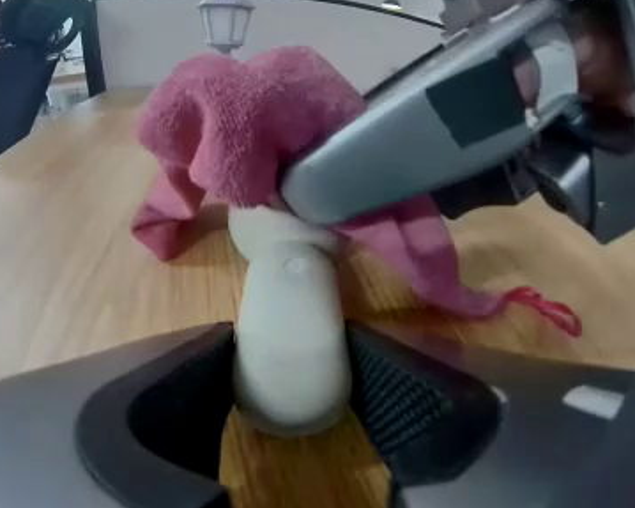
Can you tell how far the surface at (466, 13) is from the camera? (in meters) No need to be exact.
Answer: Around 0.08m.
Need depth of the surface at (367, 236) from the camera. (in meters) No need to be exact.
Answer: Roughly 0.10m from the viewpoint.
Can you tell me whether the surface at (84, 234) or the surface at (393, 236) is closer to the camera?
Answer: That would be the surface at (393, 236).
What's the camera's distance to the surface at (257, 243)? (in meters) No need to be exact.
Answer: Roughly 0.14m.
Give me the range from the camera to the surface at (252, 390). (in meters) No need to be exact.
Answer: Roughly 0.09m from the viewpoint.
Where along the depth axis is the surface at (186, 287), counting from the camera? (in meters) No need to be exact.
Answer: About 0.14m from the camera.
